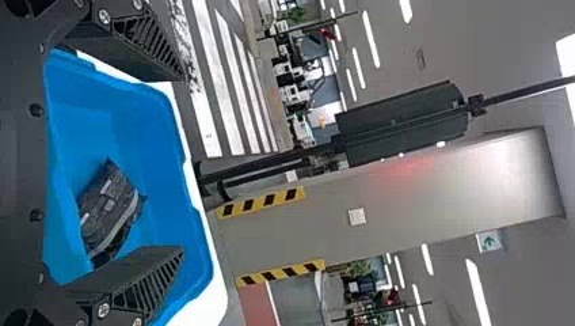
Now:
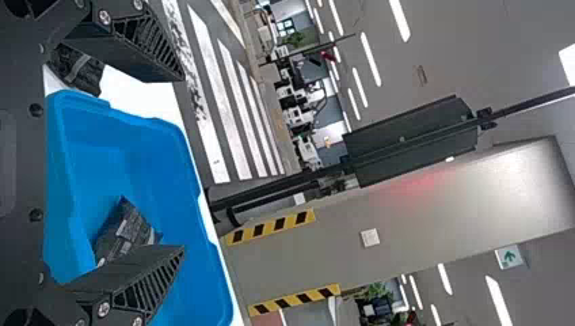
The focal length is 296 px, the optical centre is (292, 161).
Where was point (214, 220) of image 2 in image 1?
[205, 192]
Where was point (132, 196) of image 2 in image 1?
[117, 158]
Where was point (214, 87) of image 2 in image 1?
[210, 59]
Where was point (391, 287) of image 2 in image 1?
[376, 266]
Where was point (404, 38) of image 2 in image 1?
[406, 19]
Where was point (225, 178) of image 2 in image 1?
[217, 152]
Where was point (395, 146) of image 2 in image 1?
[386, 128]
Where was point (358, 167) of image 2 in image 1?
[348, 147]
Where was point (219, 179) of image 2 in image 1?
[210, 153]
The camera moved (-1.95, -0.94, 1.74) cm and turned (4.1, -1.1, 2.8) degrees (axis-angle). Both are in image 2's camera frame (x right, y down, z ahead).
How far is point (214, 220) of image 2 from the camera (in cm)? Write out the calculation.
In image 1: (205, 192)
Lens distortion: small
Without the rotation = (205, 192) rotated by (-4.1, 1.1, -2.8) degrees = (212, 217)
Shift in y = 217 − 220 = -3 px, too small to triangulate
Depth by eye ≈ 246.3 cm
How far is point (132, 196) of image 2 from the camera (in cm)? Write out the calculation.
In image 1: (117, 158)
Lens distortion: small
Without the rotation = (117, 158) rotated by (-4.1, 1.1, -2.8) degrees = (125, 187)
Shift in y = 187 − 196 = -9 px, too small to triangulate
Depth by eye ≈ 43.2 cm
